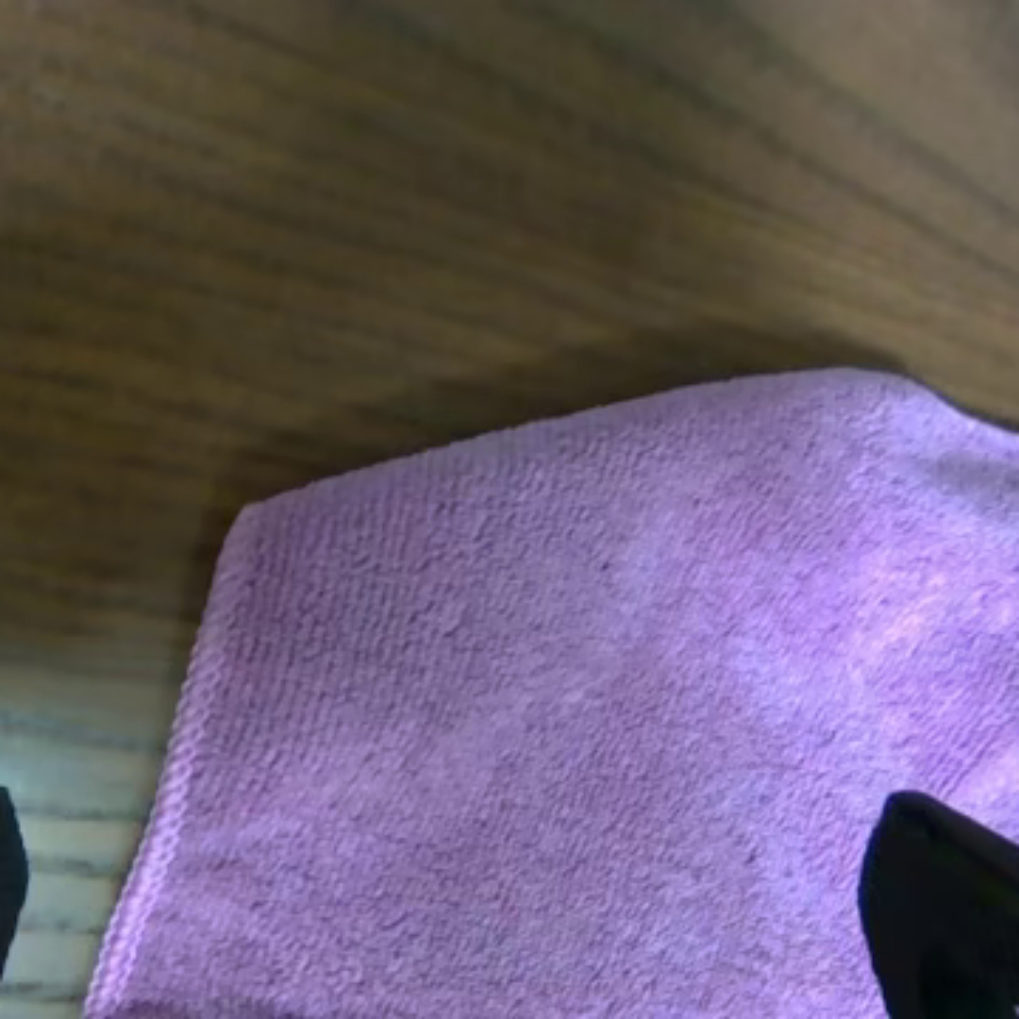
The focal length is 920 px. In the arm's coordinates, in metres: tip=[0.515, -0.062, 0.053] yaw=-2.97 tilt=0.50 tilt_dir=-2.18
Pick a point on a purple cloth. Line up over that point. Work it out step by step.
Purple cloth: at (601, 641)
Where the gripper would land: (311, 697)
Gap right in the image: about 0.052 m
Gap up in the image: about 0.004 m
Image right, in the arm's axes = (cos(yaw), sin(yaw)) = (cos(-2.97), sin(-2.97)) = (-0.985, -0.171)
Image up, in the arm's axes = (-sin(yaw), cos(yaw)) = (0.171, -0.985)
Move = gap right * image right + gap up * image up = 0.052 * (-0.985, -0.171) + 0.004 * (0.171, -0.985) = (-0.051, -0.013) m
Goal = tip + move = (0.515, -0.062) + (-0.051, -0.013) = (0.464, -0.075) m
Distance to move = sqrt((-0.051)^2 + (-0.013)^2) = 0.053 m
Lined up before the move (within 0.02 m)? 0.053 >= 0.02, so no
